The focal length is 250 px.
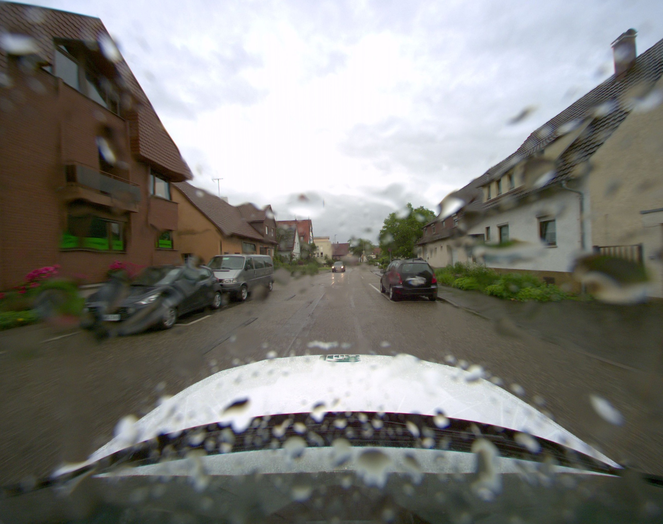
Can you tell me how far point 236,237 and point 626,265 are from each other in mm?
23562

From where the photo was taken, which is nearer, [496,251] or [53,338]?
[53,338]

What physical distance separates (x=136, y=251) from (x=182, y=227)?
8189 mm

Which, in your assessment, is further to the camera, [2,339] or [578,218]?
[578,218]

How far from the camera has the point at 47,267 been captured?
325 inches

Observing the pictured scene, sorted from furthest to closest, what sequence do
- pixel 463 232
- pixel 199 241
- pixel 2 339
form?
pixel 199 241 → pixel 463 232 → pixel 2 339

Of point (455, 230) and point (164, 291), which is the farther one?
point (455, 230)

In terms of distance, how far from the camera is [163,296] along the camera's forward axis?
225 inches

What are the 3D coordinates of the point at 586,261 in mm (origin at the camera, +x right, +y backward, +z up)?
(8577, -8501, -46)

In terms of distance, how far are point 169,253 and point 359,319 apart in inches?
492

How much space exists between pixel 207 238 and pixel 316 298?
13002 mm

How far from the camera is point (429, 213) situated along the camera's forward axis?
115 ft

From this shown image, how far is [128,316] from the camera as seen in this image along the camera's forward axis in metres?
5.21

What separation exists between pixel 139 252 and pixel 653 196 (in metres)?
20.2

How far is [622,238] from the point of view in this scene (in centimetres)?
821

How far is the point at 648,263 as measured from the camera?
22.0 ft

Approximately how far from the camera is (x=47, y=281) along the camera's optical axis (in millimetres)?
7414

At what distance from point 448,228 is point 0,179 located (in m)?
25.0

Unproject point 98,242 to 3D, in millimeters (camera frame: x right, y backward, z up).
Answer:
(-9734, -10174, 713)

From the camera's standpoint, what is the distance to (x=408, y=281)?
9.38 m

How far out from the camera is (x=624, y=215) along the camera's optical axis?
8.21 metres

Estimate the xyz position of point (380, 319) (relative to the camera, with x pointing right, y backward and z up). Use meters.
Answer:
(1.15, -6.48, -1.53)

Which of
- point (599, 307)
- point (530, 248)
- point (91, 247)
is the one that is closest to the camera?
point (599, 307)
